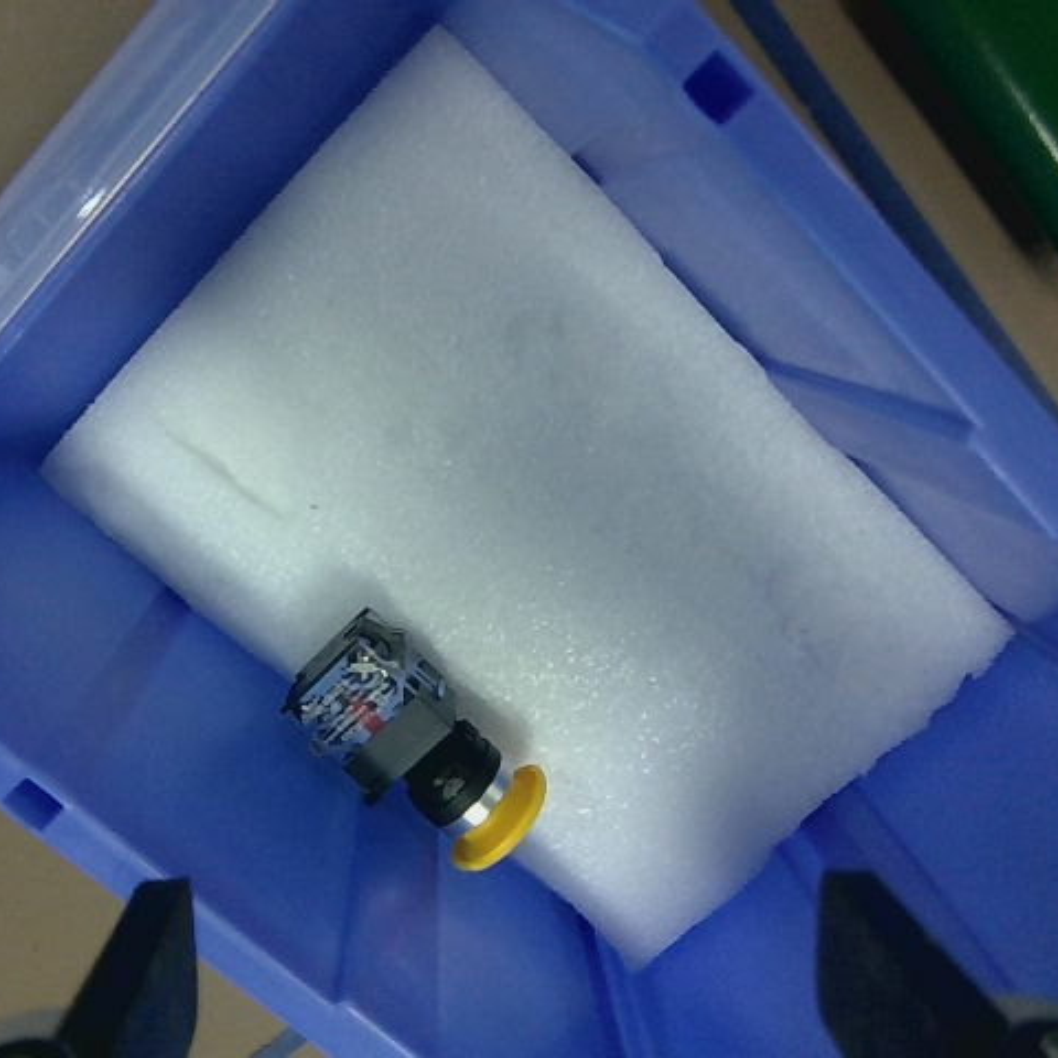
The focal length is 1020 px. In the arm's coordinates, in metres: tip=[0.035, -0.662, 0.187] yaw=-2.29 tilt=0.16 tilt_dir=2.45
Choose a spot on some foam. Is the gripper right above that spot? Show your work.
Foam: pixel (444, 402)
Where the gripper would land: (456, 583)
Gap right in the picture ≈ -0.003 m
Gap up in the picture ≈ 0.056 m
Picture right, in the arm's axes = (cos(yaw), sin(yaw)) = (cos(-2.29), sin(-2.29)) = (-0.659, -0.752)
Picture up, in the arm's axes = (-sin(yaw), cos(yaw)) = (0.752, -0.659)
Move = gap right × picture right + gap up × picture up = -0.003 × (-0.659, -0.752) + 0.056 × (0.752, -0.659) = (0.044, -0.035) m
Goal = tip + move = (0.035, -0.662) + (0.044, -0.035) = (0.079, -0.697) m
Distance to move = √(0.044² + (-0.035)²) = 0.056 m
Lined up (within 0.02 m)? 0.056 ≥ 0.02, so no
